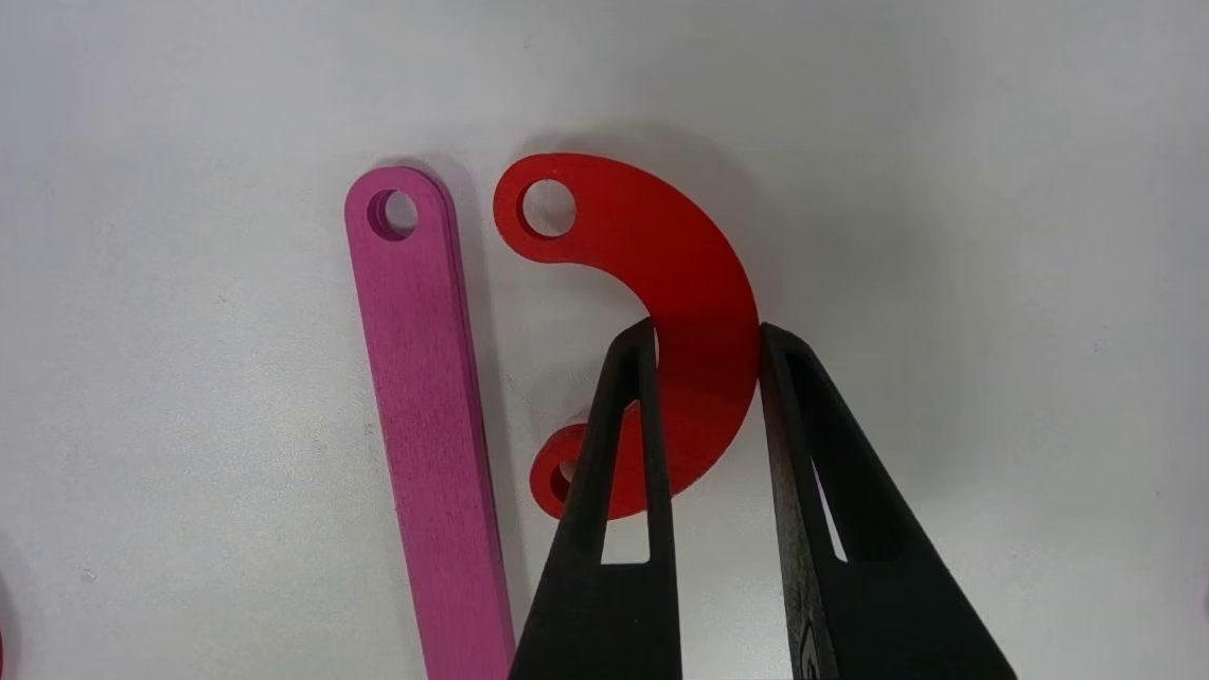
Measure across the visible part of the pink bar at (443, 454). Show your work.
Physical size: about 2.0 cm
Endpoints: (387, 462), (487, 448)
Apparent size = sqrt((487 - 387)^2 + (462 - 448)^2) = 101 px
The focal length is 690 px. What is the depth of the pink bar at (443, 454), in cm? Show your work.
Distance from the camera = focal length * physical size / apparent size = 690 * 2.0 / 101 = 13.7 cm
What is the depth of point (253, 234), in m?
0.132
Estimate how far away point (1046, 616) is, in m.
0.147
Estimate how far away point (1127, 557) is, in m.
0.143
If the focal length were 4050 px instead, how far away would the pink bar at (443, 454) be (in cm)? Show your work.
Distance from the camera = focal length * physical size / apparent size = 4050 * 2.0 / 101 = 80.2 cm
